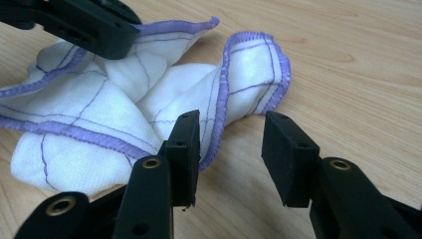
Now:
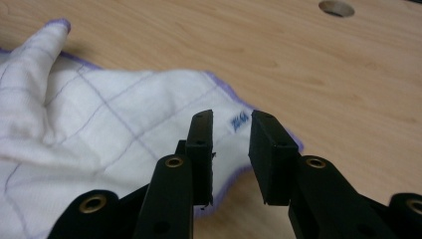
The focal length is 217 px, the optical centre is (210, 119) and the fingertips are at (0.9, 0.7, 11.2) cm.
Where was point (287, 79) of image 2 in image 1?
[371, 78]
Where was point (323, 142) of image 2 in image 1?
out of view
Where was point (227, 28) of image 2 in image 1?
[282, 13]
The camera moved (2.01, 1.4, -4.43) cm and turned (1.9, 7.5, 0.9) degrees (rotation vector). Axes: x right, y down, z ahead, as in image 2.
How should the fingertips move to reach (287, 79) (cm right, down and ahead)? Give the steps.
Match in image 1: (371, 78)
Lens distortion: small
Without the rotation = (371, 78) rotated by (-1.9, -7.5, -0.9) degrees = (329, 86)
Shift in x = 329 − 287 = 42 px
Pixels from centre = 329 − 210 = 119 px
Depth = (focal length × move right − pixels from centre × move ahead) / shift = (217 × 2.01 − 119 × (-4.43)) / 42 = (436.17 − (-527.17)) / 42 = 963.34 / 42 = 22.9 cm
Right of the camera = (x − centre x) × depth / focal length = (287 − 210) × 22.9 / 217 = 8.1 cm
Down from the camera = (y − centre y) × depth / focal length = (79 − 119) × 22.9 / 217 = -4.2 cm
From the fingertips = (right, down, depth) − fingertips = (8.1, -4.2, 22.9) − (0.9, 0.7, 11.2) = (7.2, -4.9, 11.7) cm
Between the fingers? no
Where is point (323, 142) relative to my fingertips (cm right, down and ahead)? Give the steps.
Match in image 1: out of view, so can't triangulate
Depth ≈ 17.8 cm
Right of the camera ≈ 9.4 cm
Down from the camera ≈ 2.0 cm
From the fingertips = (right, down, depth) − fingertips = (9.4, 2.0, 17.8) − (0.9, 0.7, 11.2) = (8.5, 1.3, 6.6) cm
Between the fingers? no
